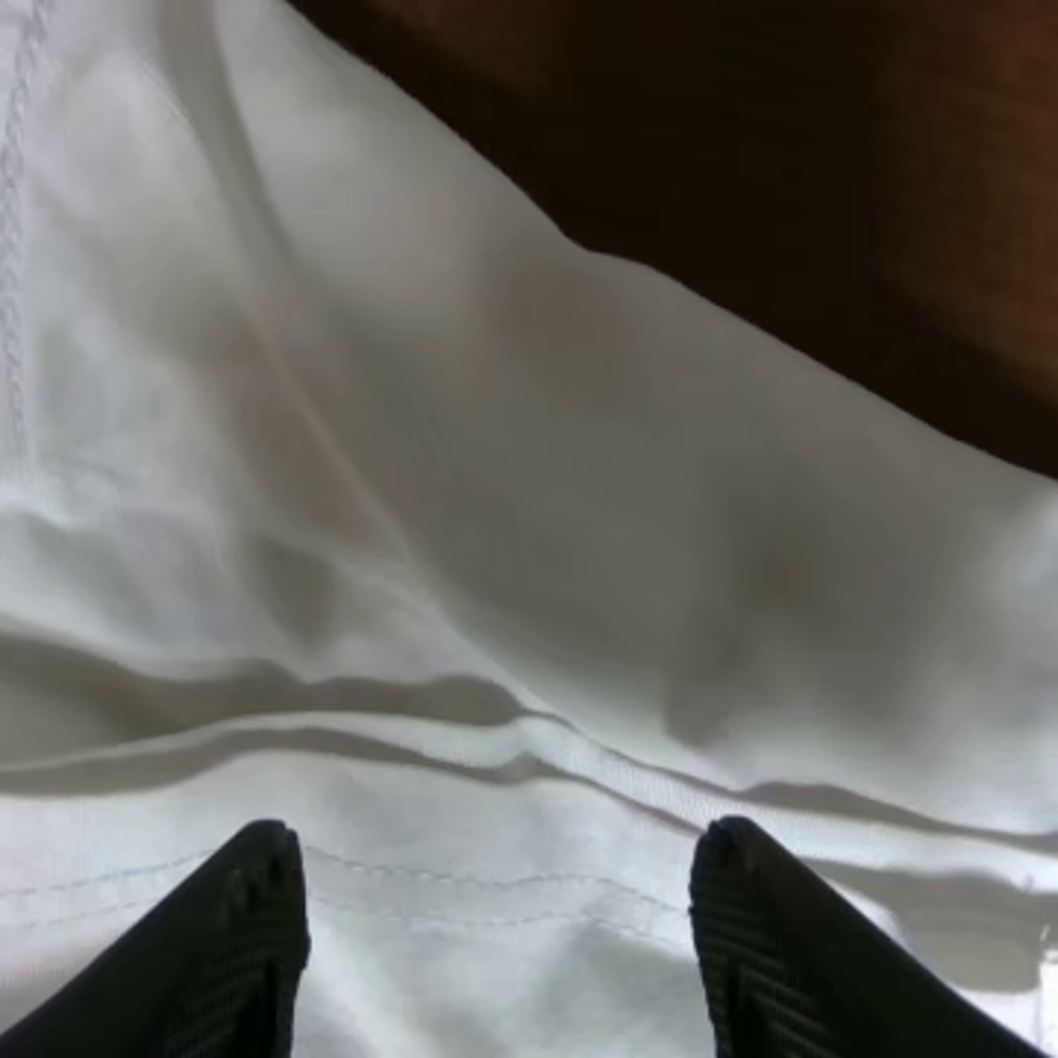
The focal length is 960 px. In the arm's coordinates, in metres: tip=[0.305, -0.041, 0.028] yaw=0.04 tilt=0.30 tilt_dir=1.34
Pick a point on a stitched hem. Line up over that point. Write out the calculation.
Stitched hem: pixel (439, 865)
Where the gripper would land: (475, 738)
Error right in the image ≈ -0.005 m
Error up in the image ≈ -0.019 m
Image right, in the arm's axes = (cos(yaw), sin(yaw)) = (cos(0.04), sin(0.04)) = (0.999, 0.040)
Image up, in the arm's axes = (-sin(yaw), cos(yaw)) = (-0.040, 0.999)
Move = error right * image right + error up * image up = -0.005 * (0.999, 0.040) + (-0.019) * (-0.040, 0.999) = (-0.004, -0.019) m
Target = tip + move = (0.305, -0.041) + (-0.004, -0.019) = (0.301, -0.060) m
Length of the move = sqrt((-0.004)^2 + (-0.019)^2) = 0.019 m
Lined up before moving (within 0.02 m)? 0.019 < 0.02, so yes
